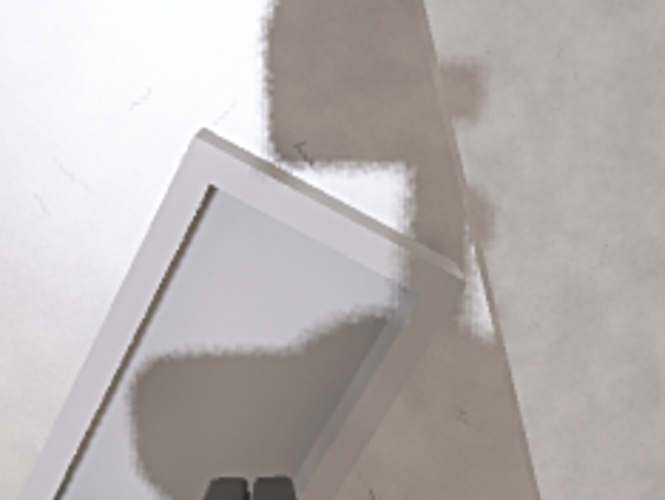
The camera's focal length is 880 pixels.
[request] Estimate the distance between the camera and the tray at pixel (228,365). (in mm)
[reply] 203 mm
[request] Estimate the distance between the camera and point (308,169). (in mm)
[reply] 196 mm
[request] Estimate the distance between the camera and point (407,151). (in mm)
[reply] 196 mm
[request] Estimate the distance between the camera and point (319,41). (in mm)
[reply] 190 mm
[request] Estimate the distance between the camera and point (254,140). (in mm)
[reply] 194 mm
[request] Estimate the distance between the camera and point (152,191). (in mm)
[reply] 196 mm
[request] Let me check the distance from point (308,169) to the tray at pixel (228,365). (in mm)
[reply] 49 mm
